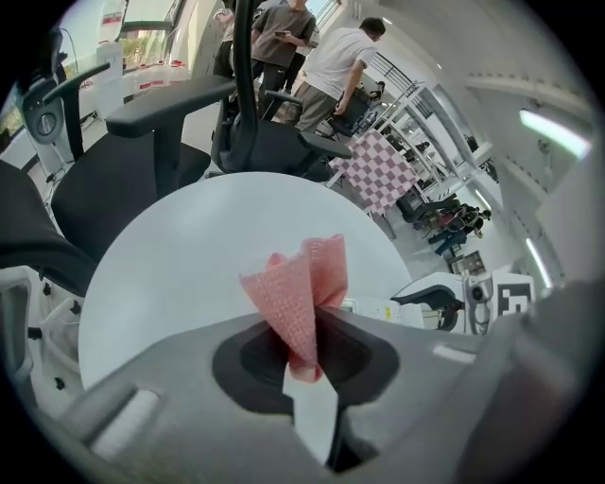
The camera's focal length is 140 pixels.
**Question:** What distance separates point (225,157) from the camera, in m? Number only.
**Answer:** 0.475

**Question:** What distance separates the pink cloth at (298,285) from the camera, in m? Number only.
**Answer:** 0.069

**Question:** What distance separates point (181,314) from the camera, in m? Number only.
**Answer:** 0.080

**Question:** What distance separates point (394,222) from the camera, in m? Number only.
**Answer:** 2.189

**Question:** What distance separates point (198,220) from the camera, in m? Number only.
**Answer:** 0.115

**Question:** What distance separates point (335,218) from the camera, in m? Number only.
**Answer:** 0.218

